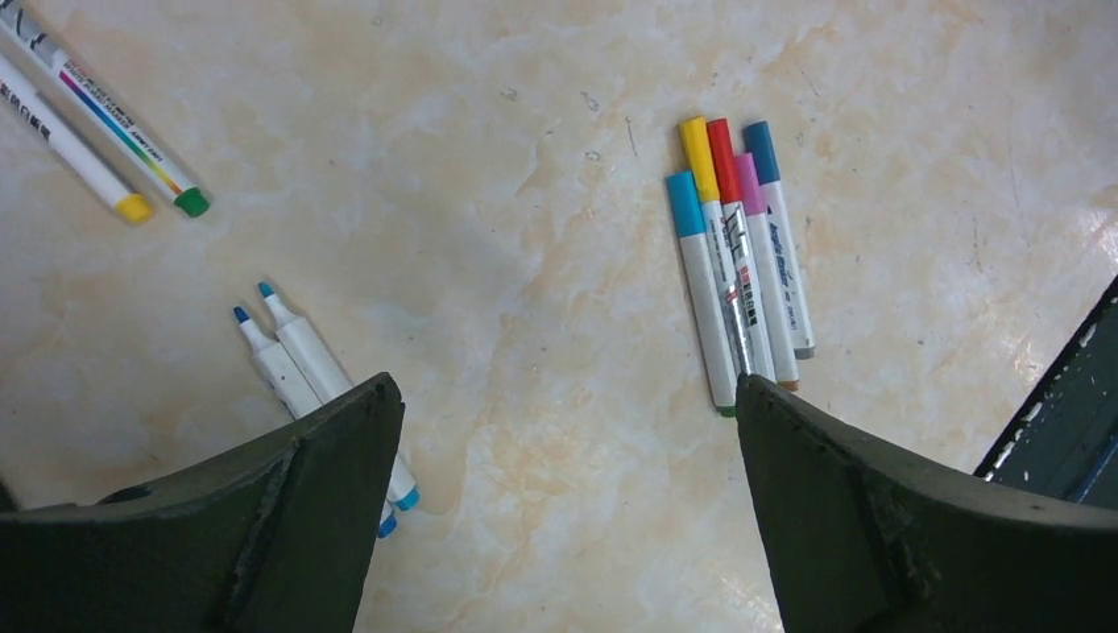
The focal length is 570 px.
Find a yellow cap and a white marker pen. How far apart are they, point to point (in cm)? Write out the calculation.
Yellow cap: at (692, 128), depth: about 26.9 cm
White marker pen: at (758, 141), depth: about 28.2 cm
Offset in the image plane: about 3.6 cm
Depth offset = 28.2 - 26.9 = 1.3 cm
Total distance = sqrt(offset in the image plane^2 + depth offset^2) = sqrt(3.6^2 + 1.3^2) = 3.8 cm
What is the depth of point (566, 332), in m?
0.27
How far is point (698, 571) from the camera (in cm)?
29.0
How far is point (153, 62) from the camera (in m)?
0.22
